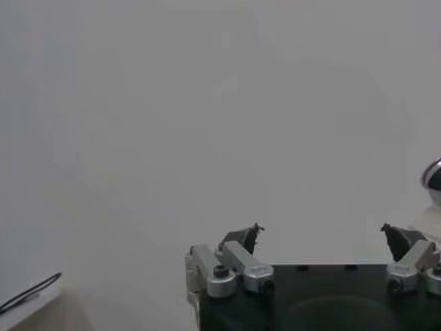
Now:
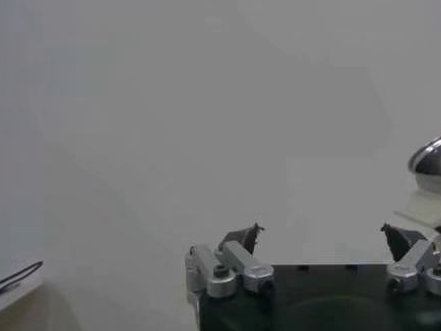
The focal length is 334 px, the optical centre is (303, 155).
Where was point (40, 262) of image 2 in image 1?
[59, 273]
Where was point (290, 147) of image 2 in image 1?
[302, 159]
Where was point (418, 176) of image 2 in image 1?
[431, 192]
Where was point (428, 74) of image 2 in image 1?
[438, 86]
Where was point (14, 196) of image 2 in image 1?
[35, 209]
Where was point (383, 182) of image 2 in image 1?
[394, 193]
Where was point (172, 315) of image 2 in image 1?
[186, 325]
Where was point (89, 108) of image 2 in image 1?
[107, 123]
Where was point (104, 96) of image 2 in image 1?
[121, 111]
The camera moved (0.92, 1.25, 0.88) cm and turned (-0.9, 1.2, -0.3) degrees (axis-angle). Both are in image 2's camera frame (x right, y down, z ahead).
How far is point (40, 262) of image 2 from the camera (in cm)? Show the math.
In image 1: (59, 273)
Lens distortion: small
Corrected for the turn = (59, 273) rotated by (0.9, -1.2, 0.3) degrees = (49, 268)
Disparity in x = 49 − 40 = 9 px, too small to triangulate
Depth ≈ 57.9 cm
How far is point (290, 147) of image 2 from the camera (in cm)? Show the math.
In image 1: (302, 159)
Lens distortion: small
Corrected for the turn = (302, 159) rotated by (0.9, -1.2, 0.3) degrees = (295, 154)
Disparity in y = 154 − 147 = 7 px, too small to triangulate
Depth ≈ 63.4 cm
